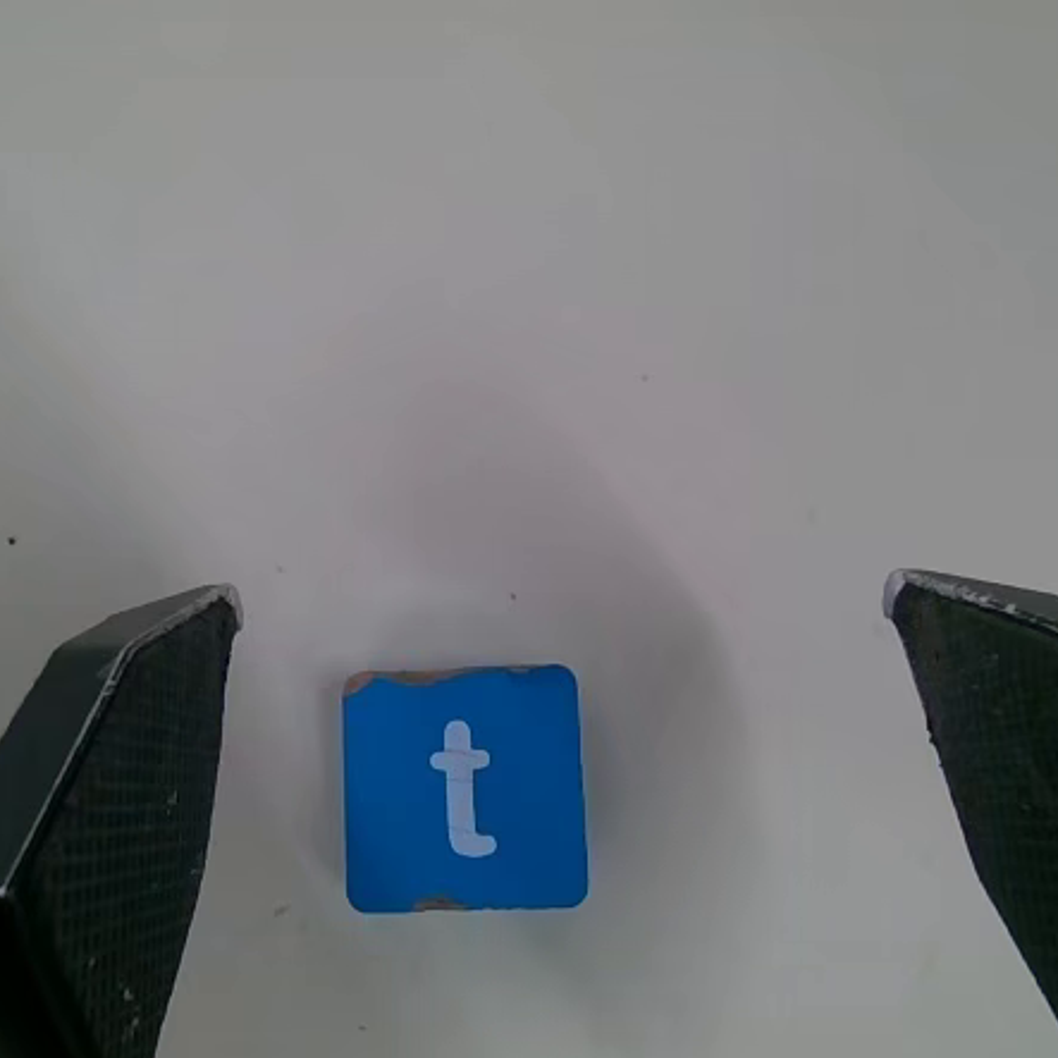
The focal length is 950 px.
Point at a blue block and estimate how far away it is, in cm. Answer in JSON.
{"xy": [462, 763], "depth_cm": 11.2}
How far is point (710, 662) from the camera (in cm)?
12.8
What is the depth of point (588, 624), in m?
0.130
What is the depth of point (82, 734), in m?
0.066
